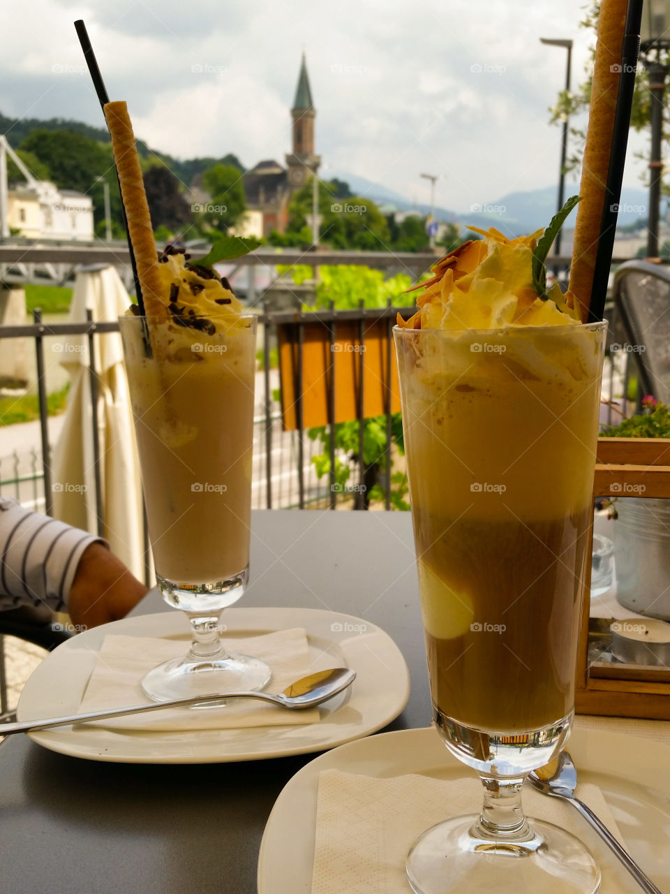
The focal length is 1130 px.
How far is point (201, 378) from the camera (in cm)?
59.8
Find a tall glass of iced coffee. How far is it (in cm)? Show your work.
Position in the image: (195, 468)
Edges: (177, 253), (202, 693)
Size in pixels = sqrt((202 - 177)^2 + (693 - 253)^2) = 441 px
Real size: about 23.6 cm
Distance from the camera = focal length * real size / size in pixels = 1130 * 23.6 / 441 = 60.5 cm
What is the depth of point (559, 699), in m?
0.450
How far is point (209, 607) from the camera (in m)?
0.601
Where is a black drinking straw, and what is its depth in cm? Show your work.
Position in the image: (104, 102)
Edges: (79, 19), (144, 313)
Size in pixels = sqrt((144 - 79)^2 + (313 - 19)^2) = 301 px
Real size: about 15.8 cm
Distance from the camera = focal length * real size / size in pixels = 1130 * 15.8 / 301 = 59.3 cm
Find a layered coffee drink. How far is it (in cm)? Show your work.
Position in the image: (500, 489)
Edges: (488, 235), (507, 736)
Size in pixels = sqrt((507 - 488)^2 + (736 - 235)^2) = 501 px
Real size: about 19.4 cm
Distance from the camera = focal length * real size / size in pixels = 1130 * 19.4 / 501 = 43.8 cm
